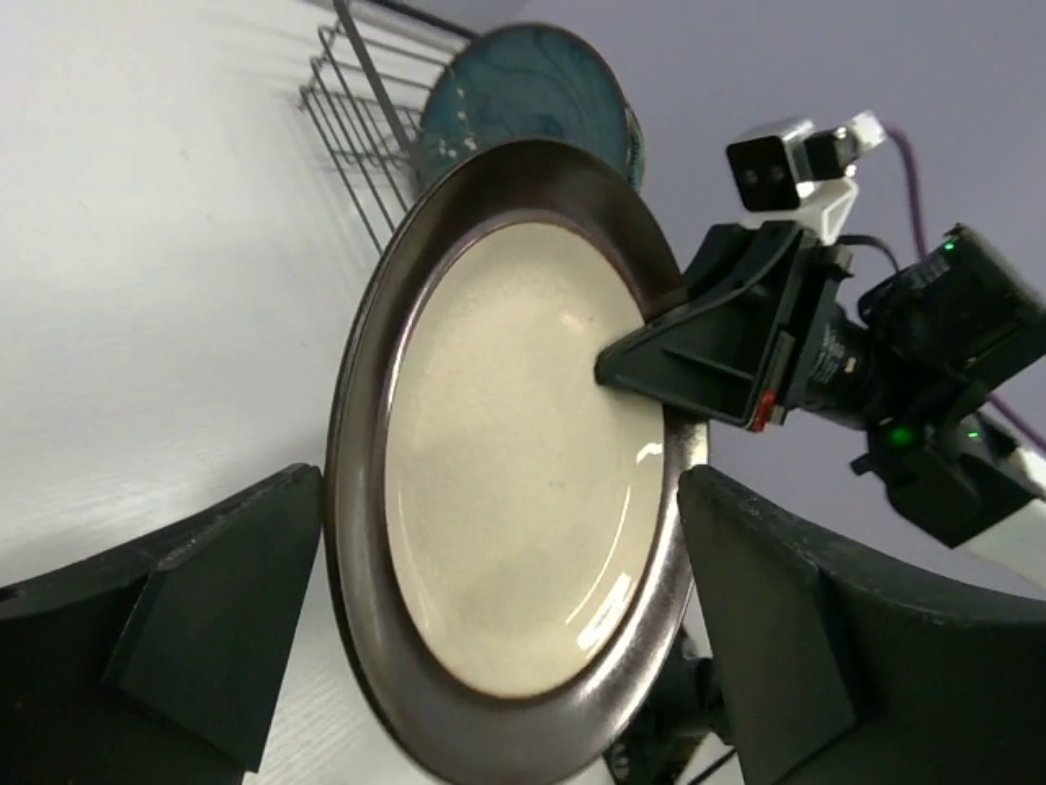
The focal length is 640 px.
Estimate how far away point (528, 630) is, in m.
0.23
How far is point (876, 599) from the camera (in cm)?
7.0
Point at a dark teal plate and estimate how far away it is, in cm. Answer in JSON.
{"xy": [528, 80], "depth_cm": 55.3}
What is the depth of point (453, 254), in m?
0.19
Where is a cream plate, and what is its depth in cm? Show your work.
Pixel: (525, 470)
Edge pixels: (516, 697), (531, 223)
Size in the image = √((531 − 516)² + (697 − 223)²) = 474 px
Actual size ≈ 16.5 cm
Depth = focal length × actual size ÷ size in the image = 640 × 16.5 ÷ 474 = 22.3 cm
